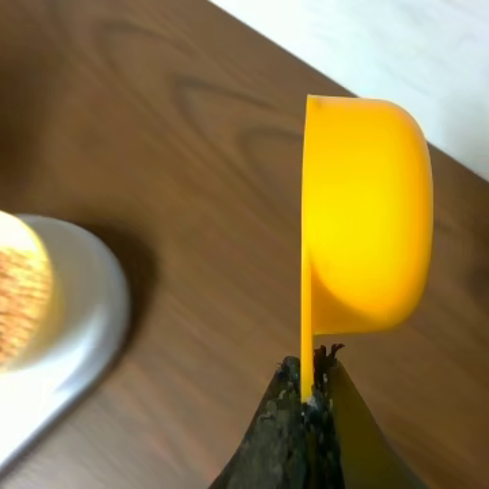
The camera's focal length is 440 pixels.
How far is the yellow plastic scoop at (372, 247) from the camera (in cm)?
10.0
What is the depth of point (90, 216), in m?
0.379
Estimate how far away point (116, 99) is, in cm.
42.5
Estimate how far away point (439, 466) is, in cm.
32.1
